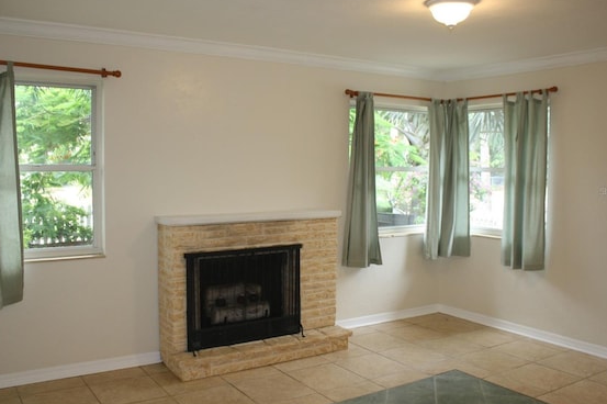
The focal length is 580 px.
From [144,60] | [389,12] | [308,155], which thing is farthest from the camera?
[308,155]

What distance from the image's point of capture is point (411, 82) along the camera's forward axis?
5.74 metres

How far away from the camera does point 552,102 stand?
16.4ft

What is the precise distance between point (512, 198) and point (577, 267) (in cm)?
79

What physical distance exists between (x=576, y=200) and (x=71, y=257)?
401cm

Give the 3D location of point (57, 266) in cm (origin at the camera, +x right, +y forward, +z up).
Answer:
(-171, 402, -45)

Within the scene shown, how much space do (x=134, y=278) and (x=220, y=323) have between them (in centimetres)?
73

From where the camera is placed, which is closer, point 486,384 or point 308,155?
point 486,384

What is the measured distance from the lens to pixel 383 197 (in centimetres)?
571

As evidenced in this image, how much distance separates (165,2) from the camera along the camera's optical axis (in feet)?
11.0

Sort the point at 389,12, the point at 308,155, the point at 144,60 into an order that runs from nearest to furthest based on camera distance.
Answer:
the point at 389,12 < the point at 144,60 < the point at 308,155

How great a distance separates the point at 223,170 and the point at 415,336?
2.27 meters

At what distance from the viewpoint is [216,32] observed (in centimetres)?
412

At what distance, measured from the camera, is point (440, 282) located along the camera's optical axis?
608cm

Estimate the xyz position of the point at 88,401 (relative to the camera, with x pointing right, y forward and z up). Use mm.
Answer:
(-1377, 3708, -1275)

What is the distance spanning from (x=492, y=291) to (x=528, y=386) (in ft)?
5.25

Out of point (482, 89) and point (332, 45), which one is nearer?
point (332, 45)

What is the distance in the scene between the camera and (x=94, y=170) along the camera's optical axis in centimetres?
422

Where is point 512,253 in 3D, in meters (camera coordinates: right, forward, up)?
(1.84, 5.19, -0.45)

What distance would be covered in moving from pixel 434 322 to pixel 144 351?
9.20ft

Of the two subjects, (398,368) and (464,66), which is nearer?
(398,368)

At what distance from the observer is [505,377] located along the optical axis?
427 cm

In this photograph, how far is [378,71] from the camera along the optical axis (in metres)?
5.47
